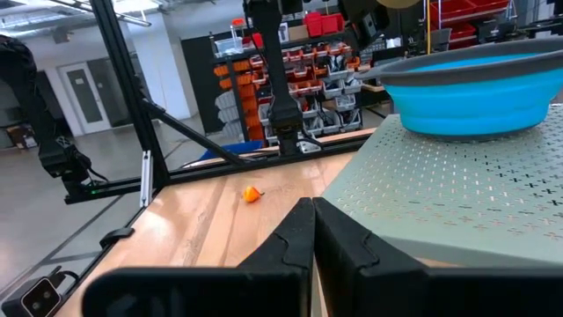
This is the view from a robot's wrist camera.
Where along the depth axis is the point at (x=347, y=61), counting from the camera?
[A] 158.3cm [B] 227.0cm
[B] 227.0cm
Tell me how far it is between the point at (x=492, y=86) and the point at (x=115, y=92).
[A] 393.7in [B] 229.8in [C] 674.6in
[B] 229.8in
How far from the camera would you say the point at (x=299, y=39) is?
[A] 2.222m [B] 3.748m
[A] 2.222m
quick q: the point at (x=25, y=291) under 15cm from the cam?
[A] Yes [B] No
[B] No
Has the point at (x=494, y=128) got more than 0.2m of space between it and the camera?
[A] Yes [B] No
[A] Yes
